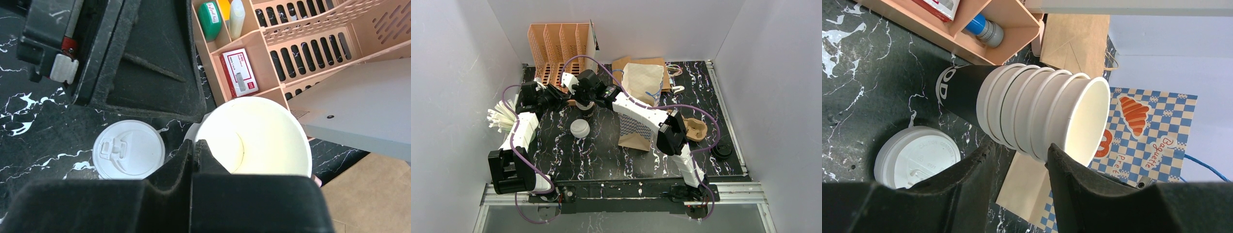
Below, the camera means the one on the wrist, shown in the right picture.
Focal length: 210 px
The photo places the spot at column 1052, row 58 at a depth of 39.9cm.
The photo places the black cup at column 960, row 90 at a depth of 21.9cm.
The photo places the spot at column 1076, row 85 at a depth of 15.1cm.
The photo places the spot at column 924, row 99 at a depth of 25.8cm.
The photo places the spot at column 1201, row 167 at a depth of 70.7cm.
